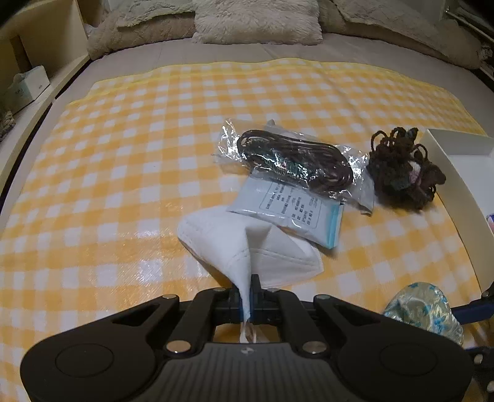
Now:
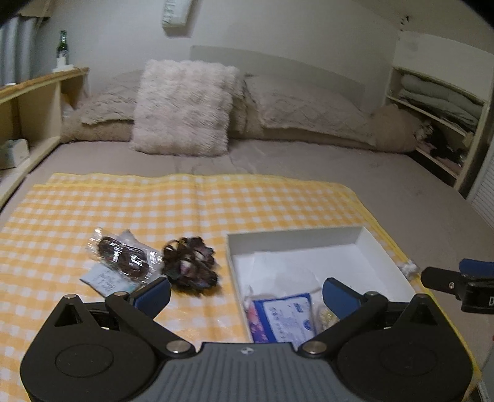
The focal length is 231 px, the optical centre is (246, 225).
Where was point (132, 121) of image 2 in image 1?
[190, 13]
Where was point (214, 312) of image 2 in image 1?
[440, 234]
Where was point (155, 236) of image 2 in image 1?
[314, 128]
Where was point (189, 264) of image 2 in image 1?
[419, 167]
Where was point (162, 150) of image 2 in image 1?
[244, 38]
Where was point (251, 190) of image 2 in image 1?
[382, 81]
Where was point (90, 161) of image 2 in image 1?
[144, 61]
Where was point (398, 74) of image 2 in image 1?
out of view
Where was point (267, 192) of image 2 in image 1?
[399, 87]
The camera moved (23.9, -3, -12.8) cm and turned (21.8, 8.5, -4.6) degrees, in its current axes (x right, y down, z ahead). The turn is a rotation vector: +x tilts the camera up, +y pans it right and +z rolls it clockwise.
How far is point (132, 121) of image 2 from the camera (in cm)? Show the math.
Same point in image 1: (190, 13)
Lens distortion: too large to triangulate
Depth ≈ 75.6 cm
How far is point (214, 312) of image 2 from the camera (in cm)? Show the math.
Same point in image 1: (440, 234)
Lens distortion: too large to triangulate
Depth ≈ 33.5 cm
